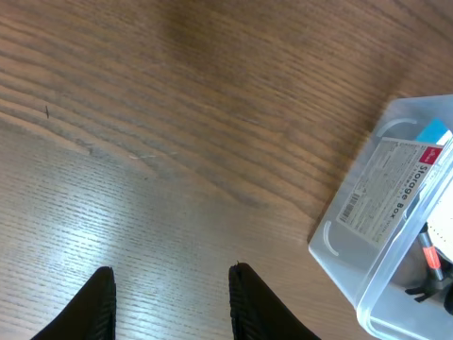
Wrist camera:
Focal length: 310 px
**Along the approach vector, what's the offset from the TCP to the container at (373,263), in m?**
Around 0.089 m forward.

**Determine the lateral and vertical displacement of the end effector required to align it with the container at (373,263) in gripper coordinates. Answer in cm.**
It's 12.7 cm right and 7.7 cm down in the gripper's frame.

